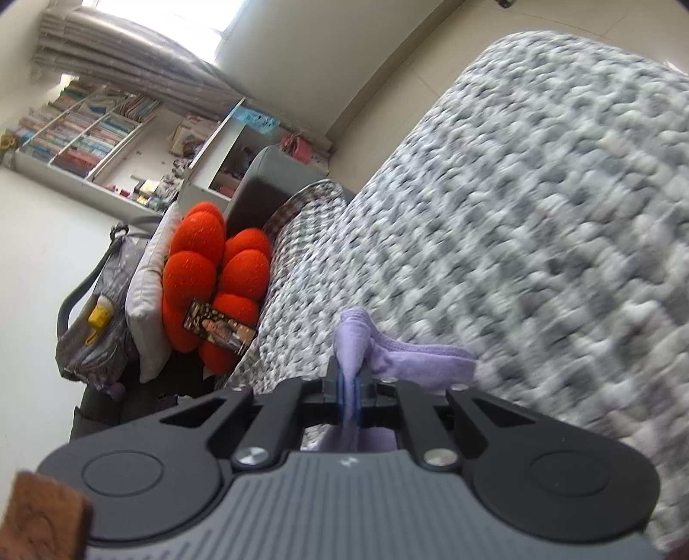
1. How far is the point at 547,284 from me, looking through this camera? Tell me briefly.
Looks like 157 mm.
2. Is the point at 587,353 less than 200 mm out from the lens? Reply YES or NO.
YES
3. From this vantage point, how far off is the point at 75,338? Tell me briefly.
I'd estimate 548 mm.
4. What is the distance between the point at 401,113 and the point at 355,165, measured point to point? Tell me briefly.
355 mm
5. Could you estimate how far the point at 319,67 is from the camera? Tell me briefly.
Looks like 1587 mm.
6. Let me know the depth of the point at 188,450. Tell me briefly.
Its depth is about 55 mm.
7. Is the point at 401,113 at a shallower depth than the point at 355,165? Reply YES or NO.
YES
